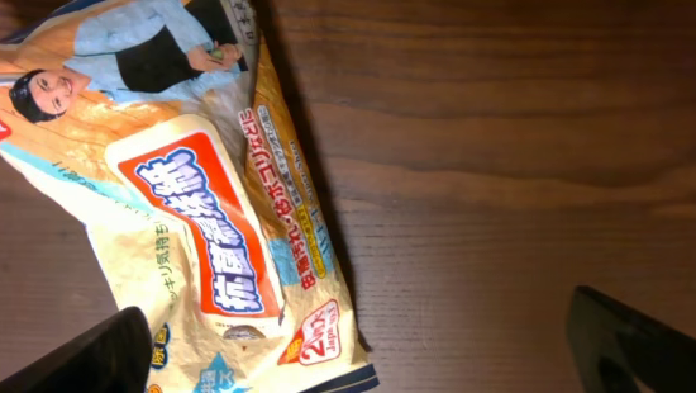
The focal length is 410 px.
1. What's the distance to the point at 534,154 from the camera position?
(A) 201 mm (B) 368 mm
A
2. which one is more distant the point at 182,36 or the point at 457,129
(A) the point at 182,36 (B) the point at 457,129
B
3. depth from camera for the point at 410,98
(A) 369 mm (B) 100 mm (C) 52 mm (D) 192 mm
D
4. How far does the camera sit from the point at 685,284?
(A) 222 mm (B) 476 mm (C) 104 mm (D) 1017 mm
A
